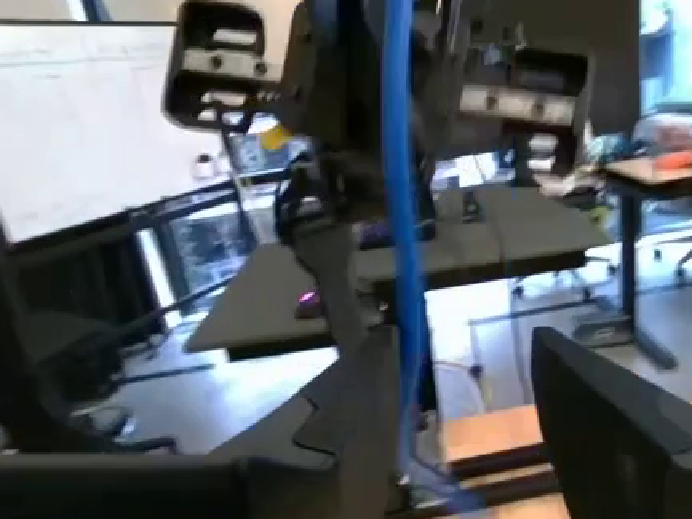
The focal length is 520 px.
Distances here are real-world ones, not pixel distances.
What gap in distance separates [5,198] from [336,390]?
278.8 cm

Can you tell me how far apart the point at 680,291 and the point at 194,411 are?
2.693 meters

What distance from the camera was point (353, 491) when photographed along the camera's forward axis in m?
0.065

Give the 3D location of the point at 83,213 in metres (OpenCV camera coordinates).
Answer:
(-1.260, -0.225, 2.704)

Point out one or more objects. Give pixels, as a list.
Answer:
- hanging cord [400, 209]

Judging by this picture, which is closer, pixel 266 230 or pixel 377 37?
pixel 377 37

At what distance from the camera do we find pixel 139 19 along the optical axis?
3135mm

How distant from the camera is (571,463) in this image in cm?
7.9

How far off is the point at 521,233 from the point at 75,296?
2472mm

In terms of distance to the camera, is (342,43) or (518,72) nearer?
(342,43)

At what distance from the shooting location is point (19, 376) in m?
0.586

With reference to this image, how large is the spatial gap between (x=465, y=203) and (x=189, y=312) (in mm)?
2760

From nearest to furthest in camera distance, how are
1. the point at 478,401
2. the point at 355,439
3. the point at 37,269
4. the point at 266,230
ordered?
the point at 355,439 < the point at 478,401 < the point at 37,269 < the point at 266,230

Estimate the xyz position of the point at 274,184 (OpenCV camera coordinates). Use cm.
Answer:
(-45.5, -49.2, 348.5)

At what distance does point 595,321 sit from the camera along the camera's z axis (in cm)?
245.5

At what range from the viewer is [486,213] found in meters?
1.121

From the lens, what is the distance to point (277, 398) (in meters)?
2.522

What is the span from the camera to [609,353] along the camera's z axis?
90.68 inches
